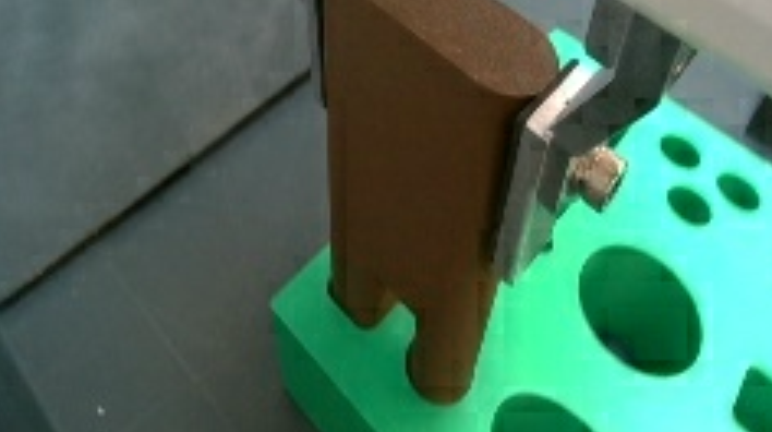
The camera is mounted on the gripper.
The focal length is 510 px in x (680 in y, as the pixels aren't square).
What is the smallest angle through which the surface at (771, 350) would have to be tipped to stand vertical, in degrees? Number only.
89
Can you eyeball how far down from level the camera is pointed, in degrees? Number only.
44
